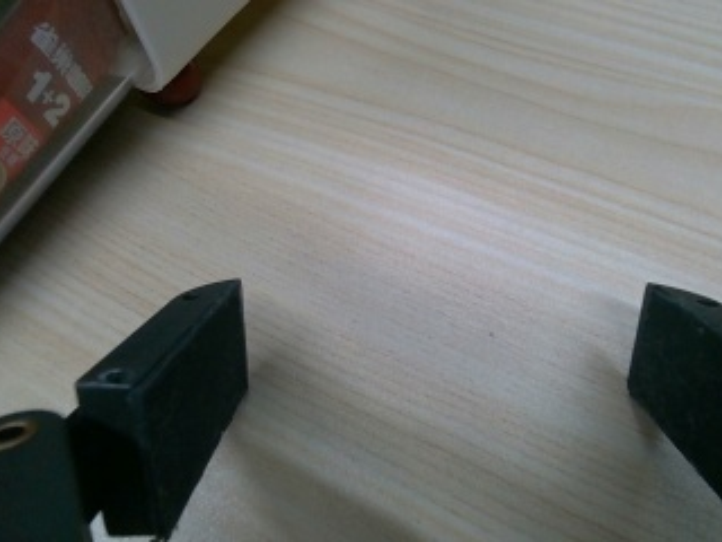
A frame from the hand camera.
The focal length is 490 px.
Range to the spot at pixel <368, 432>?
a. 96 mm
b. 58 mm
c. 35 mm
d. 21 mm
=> a
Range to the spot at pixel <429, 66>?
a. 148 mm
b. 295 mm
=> a
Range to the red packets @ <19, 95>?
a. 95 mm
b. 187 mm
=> a
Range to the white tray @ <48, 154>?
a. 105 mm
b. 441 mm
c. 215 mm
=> a
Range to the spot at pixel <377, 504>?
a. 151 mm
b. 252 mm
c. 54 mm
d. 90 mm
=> d
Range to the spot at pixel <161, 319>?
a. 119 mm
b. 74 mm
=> b
